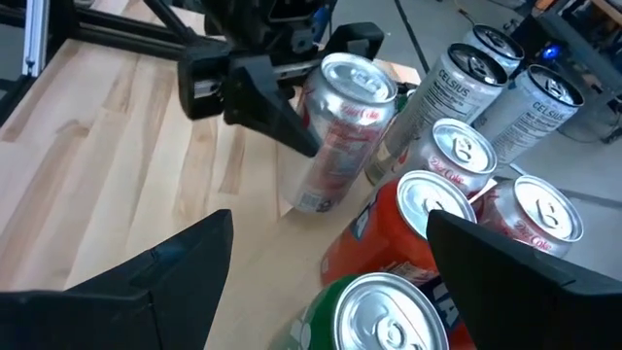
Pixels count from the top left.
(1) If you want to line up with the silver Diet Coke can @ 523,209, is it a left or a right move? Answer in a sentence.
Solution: In this image, the silver Diet Coke can @ 523,209 sits on the gripper's right.
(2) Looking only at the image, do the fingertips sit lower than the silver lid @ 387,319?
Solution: No.
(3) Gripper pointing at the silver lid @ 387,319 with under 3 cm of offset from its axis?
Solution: No
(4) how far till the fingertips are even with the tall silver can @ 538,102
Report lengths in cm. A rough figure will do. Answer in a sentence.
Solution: Only counting the approach direction, the tall silver can @ 538,102 is forward of the fingertip plane by 17 cm.
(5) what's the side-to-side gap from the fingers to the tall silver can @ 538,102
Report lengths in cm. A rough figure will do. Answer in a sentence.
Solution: The left-right offset of the tall silver can @ 538,102 with respect to the end effector is 18 cm right.
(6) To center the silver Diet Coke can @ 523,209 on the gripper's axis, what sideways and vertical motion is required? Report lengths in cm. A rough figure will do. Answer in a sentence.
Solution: The alignment correction needed for the silver Diet Coke can @ 523,209 in the tool frame is 13 cm right and 4 cm down.
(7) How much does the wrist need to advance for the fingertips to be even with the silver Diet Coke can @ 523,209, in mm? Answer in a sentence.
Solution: To be level with the silver Diet Coke can @ 523,209, the gripper must still advance 94 mm.
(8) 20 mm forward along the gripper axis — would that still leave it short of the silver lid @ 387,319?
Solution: No
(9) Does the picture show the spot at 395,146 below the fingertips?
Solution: No.
